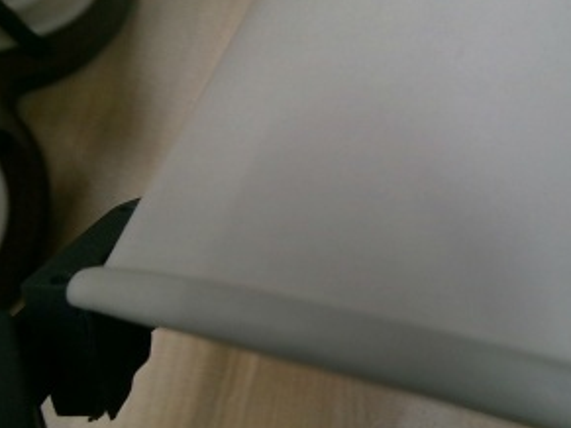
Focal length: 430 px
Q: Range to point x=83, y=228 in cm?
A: 16.2 cm
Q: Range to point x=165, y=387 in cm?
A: 15.4 cm
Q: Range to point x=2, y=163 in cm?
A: 15.2 cm
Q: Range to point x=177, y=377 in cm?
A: 15.5 cm
